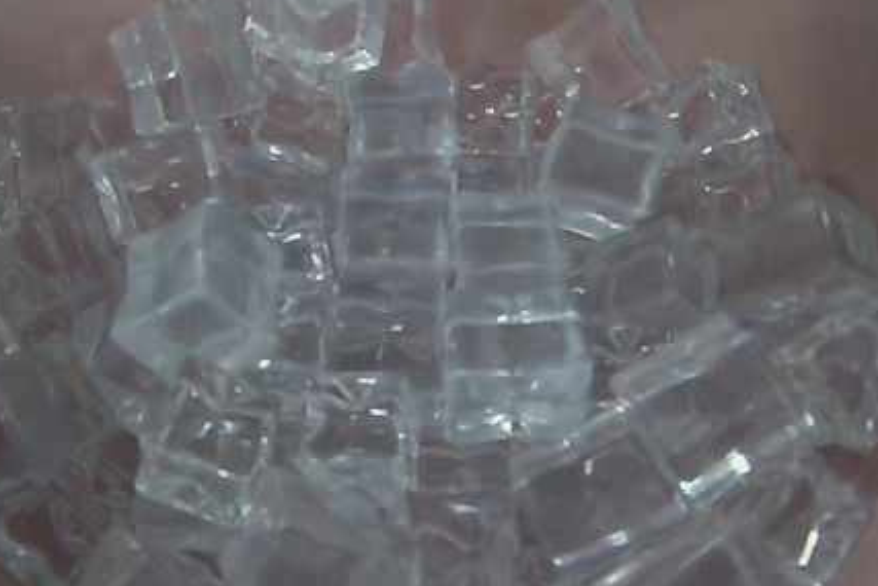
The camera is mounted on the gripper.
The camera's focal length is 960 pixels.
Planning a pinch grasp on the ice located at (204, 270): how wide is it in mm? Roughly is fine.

The ice located at (204, 270) is roughly 26 mm across.

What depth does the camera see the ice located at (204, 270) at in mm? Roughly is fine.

The range from the camera to the ice located at (204, 270) is 162 mm.

